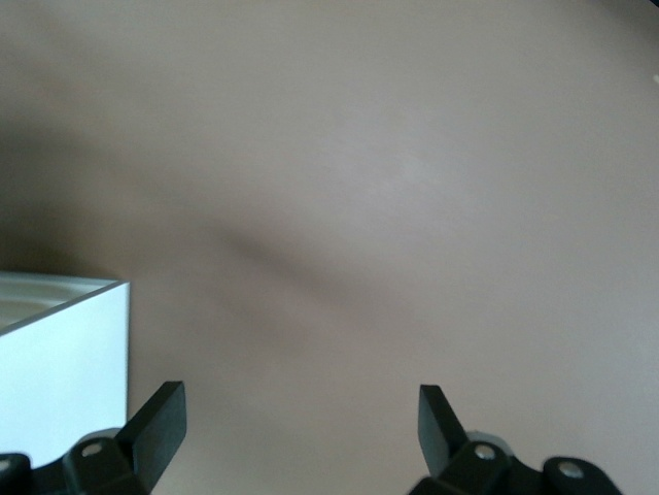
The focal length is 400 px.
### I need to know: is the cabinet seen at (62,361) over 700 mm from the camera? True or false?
False.

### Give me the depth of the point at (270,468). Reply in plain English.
The camera is separated from the point at (270,468) by 528 mm.

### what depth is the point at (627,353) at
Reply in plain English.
The distance from the camera to the point at (627,353) is 492 mm.

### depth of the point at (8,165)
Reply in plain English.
The point at (8,165) has a depth from the camera of 471 mm.

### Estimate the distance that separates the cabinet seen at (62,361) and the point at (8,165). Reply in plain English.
The distance from the cabinet seen at (62,361) to the point at (8,165) is 263 mm.

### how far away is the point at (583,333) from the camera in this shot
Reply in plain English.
The point at (583,333) sits 489 mm from the camera.

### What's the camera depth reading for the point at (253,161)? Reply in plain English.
In camera coordinates, the point at (253,161) has a depth of 464 mm.

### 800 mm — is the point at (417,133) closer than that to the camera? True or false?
True.

